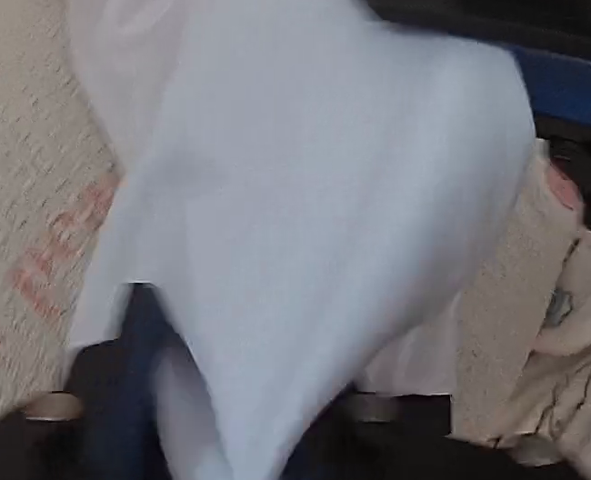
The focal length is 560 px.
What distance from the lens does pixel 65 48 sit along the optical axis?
205 millimetres

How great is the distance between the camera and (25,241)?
17.0cm

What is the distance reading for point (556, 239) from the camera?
305 millimetres

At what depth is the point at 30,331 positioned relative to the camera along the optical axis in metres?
0.160

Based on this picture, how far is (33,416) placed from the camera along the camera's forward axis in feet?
0.256

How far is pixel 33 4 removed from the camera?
208mm

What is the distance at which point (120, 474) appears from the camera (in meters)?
0.073
